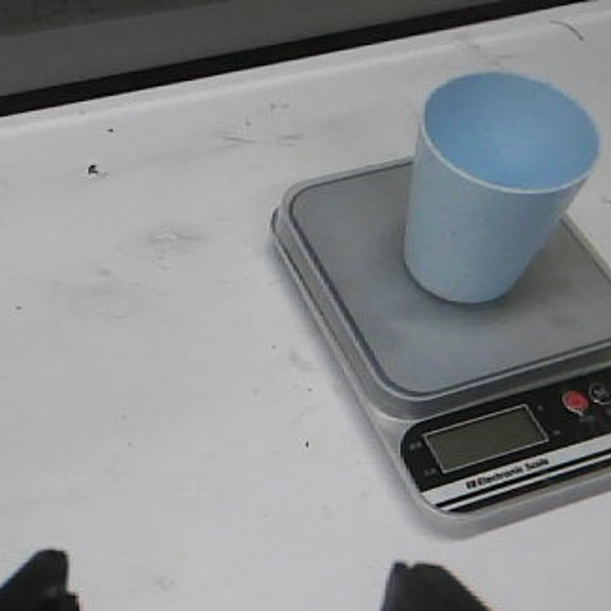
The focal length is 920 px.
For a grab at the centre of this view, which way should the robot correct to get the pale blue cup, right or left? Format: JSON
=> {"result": "right"}
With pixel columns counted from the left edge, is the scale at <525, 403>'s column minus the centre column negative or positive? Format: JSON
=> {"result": "positive"}
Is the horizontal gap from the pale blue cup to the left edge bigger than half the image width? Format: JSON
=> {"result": "yes"}
